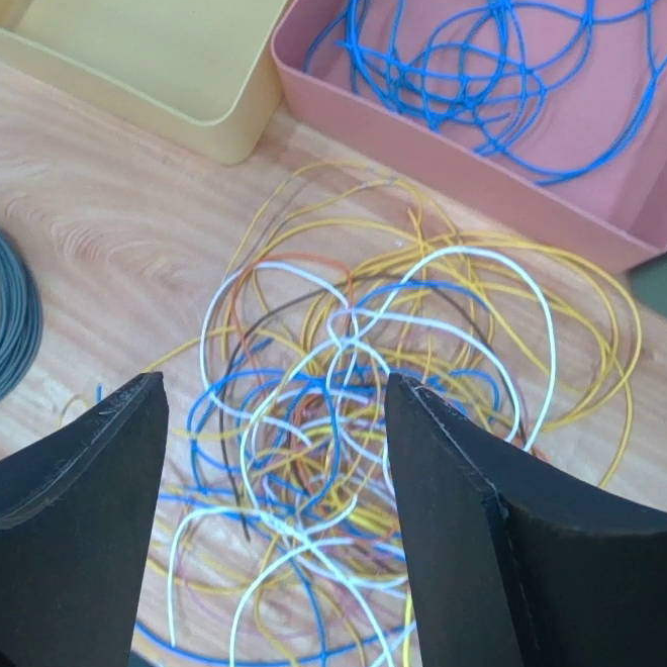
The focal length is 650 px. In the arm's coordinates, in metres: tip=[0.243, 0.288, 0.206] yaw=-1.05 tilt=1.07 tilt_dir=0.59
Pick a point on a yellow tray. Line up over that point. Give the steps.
Yellow tray: at (138, 28)
Where the gripper would land: (322, 416)
Offset right in the image ≈ -0.104 m
Offset up in the image ≈ 0.225 m
Image right, in the arm's axes = (cos(yaw), sin(yaw)) = (cos(-1.05), sin(-1.05)) = (0.498, -0.867)
Image up, in the arm's axes = (-sin(yaw), cos(yaw)) = (0.867, 0.498)
Move = offset right * image right + offset up * image up = -0.104 * (0.498, -0.867) + 0.225 * (0.867, 0.498) = (0.143, 0.202) m
New position = tip + move = (0.243, 0.288) + (0.143, 0.202) = (0.386, 0.490) m
Length of the move = sqrt(0.143^2 + 0.202^2) = 0.247 m
Lined up already (within 0.02 m)? 0.247 >= 0.02, so no
